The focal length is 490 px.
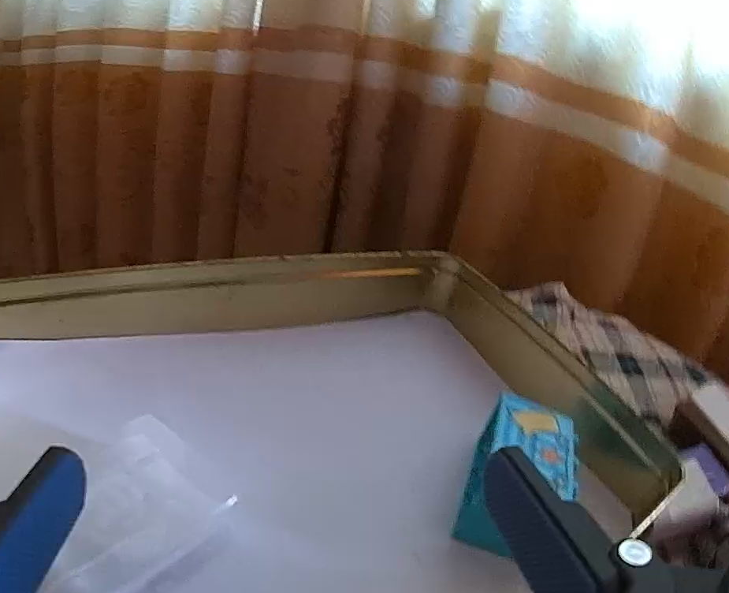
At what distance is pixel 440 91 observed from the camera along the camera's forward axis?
20.02 inches

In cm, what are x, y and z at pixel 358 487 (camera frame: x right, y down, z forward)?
(-0.1, 7.6, 18.3)

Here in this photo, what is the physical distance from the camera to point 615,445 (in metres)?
0.204

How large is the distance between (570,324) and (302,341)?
0.222 metres

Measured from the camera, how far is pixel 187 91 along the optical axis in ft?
2.071

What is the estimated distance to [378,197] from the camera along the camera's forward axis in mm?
613

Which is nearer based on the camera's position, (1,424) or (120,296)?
(1,424)

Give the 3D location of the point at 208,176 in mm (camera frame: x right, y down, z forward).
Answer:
(-219, -174, 647)

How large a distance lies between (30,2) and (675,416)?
3.930 ft

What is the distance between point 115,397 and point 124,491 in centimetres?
5.9

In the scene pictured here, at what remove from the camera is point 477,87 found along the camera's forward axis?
0.496 meters

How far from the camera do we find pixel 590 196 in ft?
1.633

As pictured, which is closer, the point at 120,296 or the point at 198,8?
the point at 120,296

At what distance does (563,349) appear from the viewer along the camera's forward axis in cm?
23.4

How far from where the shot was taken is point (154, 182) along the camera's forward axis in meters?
0.709

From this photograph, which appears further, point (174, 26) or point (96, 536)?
point (174, 26)

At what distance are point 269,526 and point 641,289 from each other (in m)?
0.529
